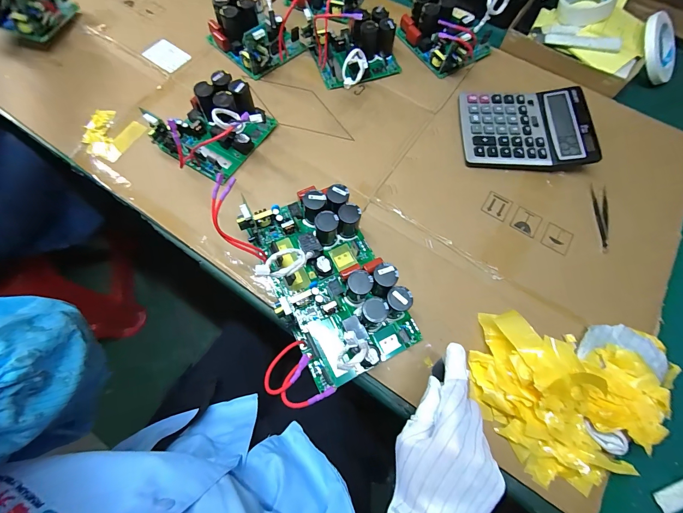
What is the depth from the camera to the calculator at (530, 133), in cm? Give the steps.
Opposite edges: (461, 135), (594, 126)
Physical size across the line of sight ≈ 20.8 cm
Size in the image = √((594 − 461)² + (135 − 126)²) = 133 px
Focal length ≈ 310 px
Depth = focal length × physical size / size in the image = 310 × 20.8 / 133 = 48.5 cm
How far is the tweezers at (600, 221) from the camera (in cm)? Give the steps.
Opposite edges: (593, 187), (604, 251)
Physical size across the line of sight ≈ 9.3 cm
Size in the image = √((604 − 593)² + (251 − 187)²) = 65 px
Depth = focal length × physical size / size in the image = 310 × 9.3 / 65 = 44.4 cm
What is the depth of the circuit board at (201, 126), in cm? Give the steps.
Opposite edges: (161, 150), (249, 84)
Physical size across the line of sight ≈ 15.9 cm
Size in the image = √((249 − 161)² + (150 − 84)²) = 110 px
Depth = focal length × physical size / size in the image = 310 × 15.9 / 110 = 44.8 cm
